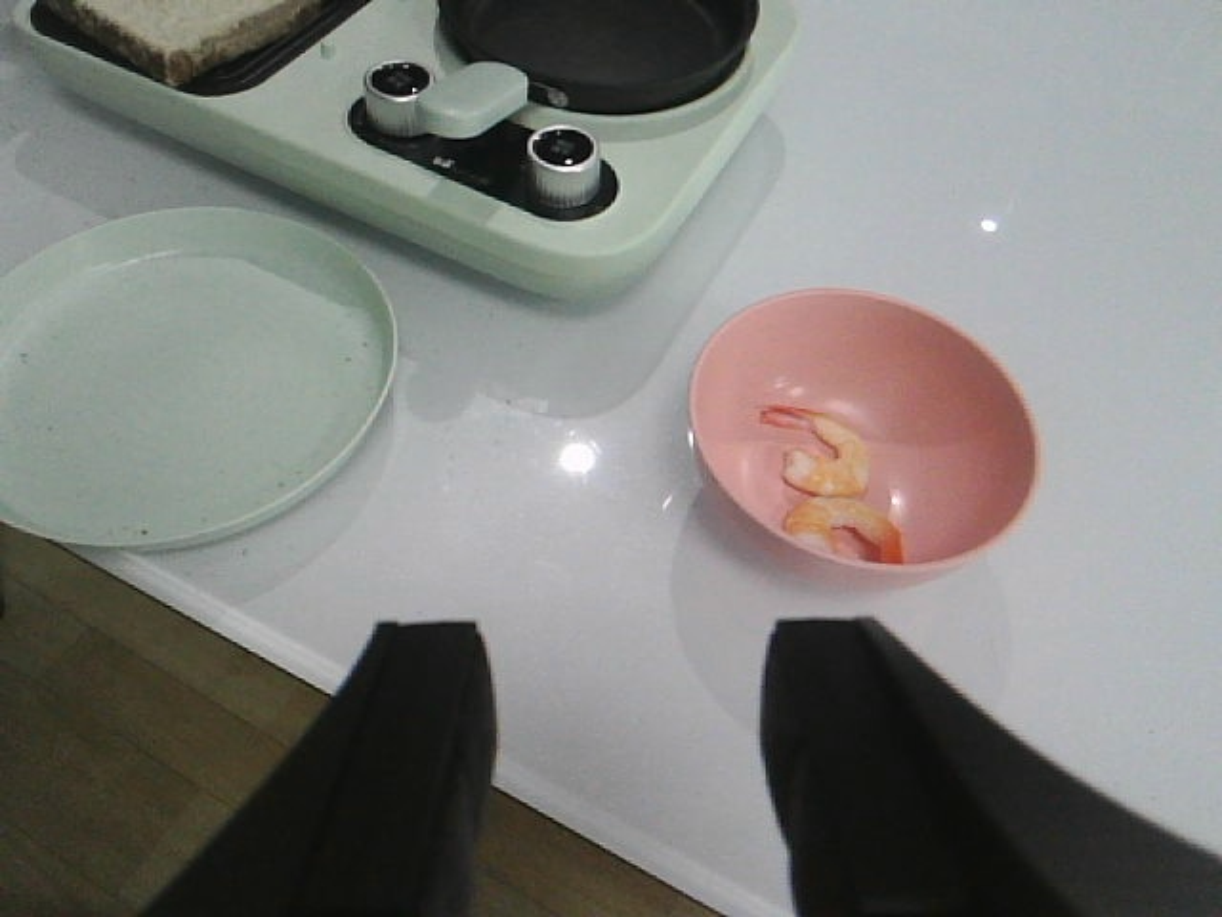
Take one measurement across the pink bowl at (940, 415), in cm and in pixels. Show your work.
Real size ≈ 13.1 cm
Edges: (709, 341), (1016, 519)
Size in pixels = √((1016 - 709)² + (519 - 341)²) = 355 px
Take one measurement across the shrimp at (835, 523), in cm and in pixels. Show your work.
Real size ≈ 4.6 cm
Edges: (786, 514), (901, 537)
Size in pixels = √((901 - 786)² + (537 - 514)²) = 117 px
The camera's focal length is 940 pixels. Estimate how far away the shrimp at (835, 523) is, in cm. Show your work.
Depth = focal length × real size / size in pixels = 940 × 4.6 / 117 = 37.0 cm
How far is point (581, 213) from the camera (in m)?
0.413
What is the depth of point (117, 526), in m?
0.371
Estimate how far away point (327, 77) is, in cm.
45.9
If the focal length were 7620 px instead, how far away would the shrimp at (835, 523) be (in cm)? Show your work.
Depth = focal length × real size / size in pixels = 7620 × 4.6 / 117 = 299.6 cm
